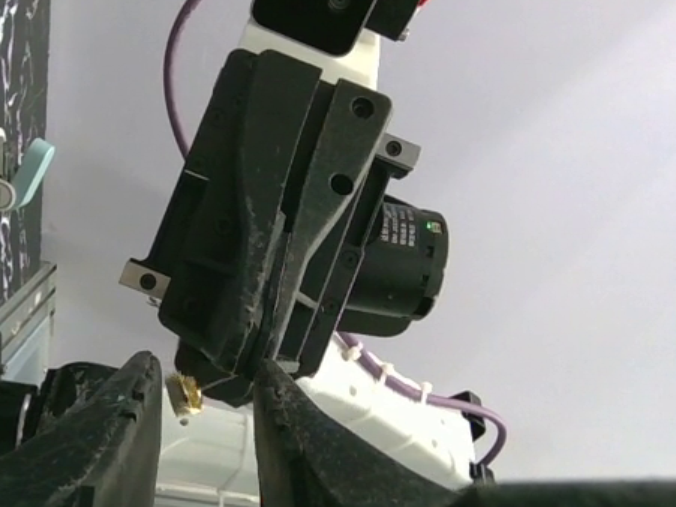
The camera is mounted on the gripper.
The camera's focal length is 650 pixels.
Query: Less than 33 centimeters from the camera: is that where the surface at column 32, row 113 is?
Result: no
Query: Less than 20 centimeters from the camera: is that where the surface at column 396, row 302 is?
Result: no
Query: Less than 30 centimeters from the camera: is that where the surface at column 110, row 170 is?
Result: no
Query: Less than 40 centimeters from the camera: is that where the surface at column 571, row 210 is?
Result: no
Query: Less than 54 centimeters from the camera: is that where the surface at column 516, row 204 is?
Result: no
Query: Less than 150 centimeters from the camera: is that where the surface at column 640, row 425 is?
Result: yes
